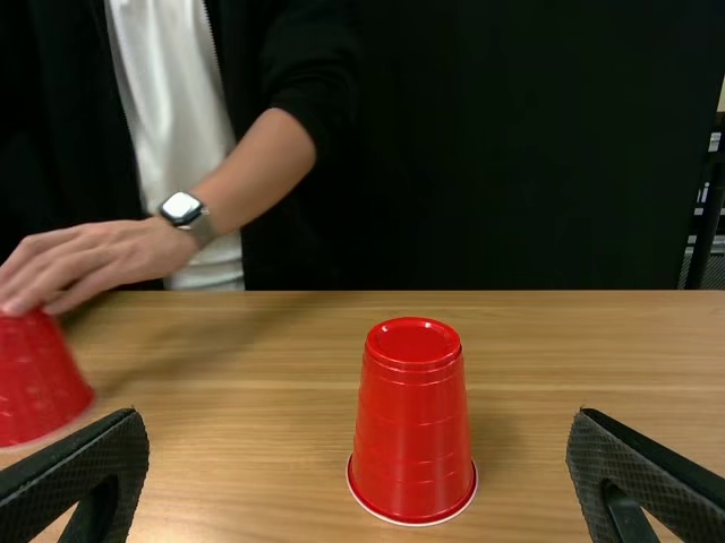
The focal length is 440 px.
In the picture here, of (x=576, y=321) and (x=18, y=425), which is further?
(x=576, y=321)

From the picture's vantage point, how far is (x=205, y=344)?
0.519 metres

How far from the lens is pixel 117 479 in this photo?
0.084 meters

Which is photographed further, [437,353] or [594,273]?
[594,273]

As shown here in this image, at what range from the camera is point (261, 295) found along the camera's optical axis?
2.113 ft

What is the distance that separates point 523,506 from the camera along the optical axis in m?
0.298

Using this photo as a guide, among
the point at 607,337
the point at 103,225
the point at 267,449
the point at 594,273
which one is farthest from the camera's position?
the point at 594,273

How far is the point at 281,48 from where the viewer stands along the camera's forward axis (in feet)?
1.756

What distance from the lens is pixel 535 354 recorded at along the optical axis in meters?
0.469

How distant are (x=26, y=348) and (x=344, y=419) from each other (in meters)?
0.272

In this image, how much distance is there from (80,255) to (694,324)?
0.664 m

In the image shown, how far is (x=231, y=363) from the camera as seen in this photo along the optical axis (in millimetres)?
480

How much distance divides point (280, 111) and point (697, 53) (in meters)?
0.694

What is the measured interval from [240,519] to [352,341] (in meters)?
0.246

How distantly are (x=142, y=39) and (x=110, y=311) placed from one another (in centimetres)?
36.3

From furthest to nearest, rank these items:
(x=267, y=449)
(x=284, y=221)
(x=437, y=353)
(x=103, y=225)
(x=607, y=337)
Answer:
1. (x=284, y=221)
2. (x=607, y=337)
3. (x=103, y=225)
4. (x=267, y=449)
5. (x=437, y=353)

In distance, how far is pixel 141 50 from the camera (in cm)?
54.2

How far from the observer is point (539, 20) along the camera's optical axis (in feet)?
2.219

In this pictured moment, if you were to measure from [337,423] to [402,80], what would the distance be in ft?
1.728

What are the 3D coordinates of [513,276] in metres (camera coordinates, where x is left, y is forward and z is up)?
(-0.289, 0.802, -0.006)

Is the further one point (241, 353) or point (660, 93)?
point (660, 93)

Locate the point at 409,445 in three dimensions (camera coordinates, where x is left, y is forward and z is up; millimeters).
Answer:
(-34, 277, -109)

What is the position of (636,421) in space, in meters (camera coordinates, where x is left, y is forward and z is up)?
(-0.238, 0.369, -0.126)
